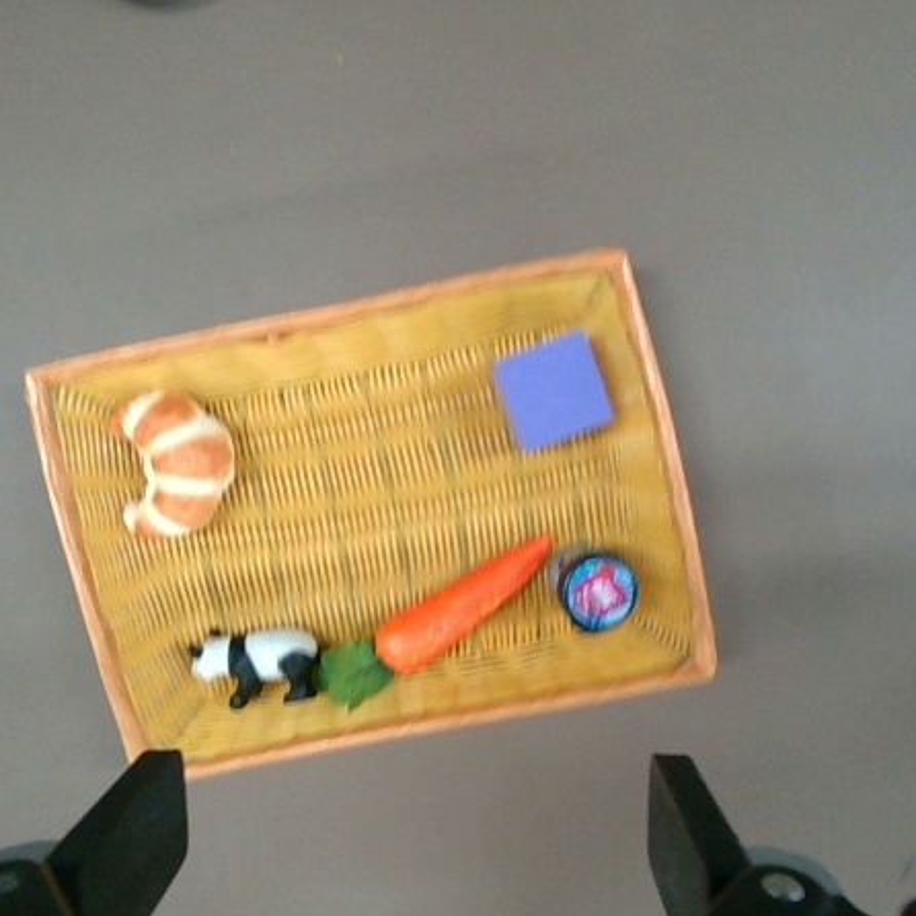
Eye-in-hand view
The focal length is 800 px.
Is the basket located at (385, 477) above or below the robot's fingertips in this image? In the image, the basket located at (385, 477) is above the robot's fingertips.
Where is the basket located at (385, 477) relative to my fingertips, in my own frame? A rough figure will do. I'd say 0.05 meters left, 0.04 meters up and 0.41 meters forward.
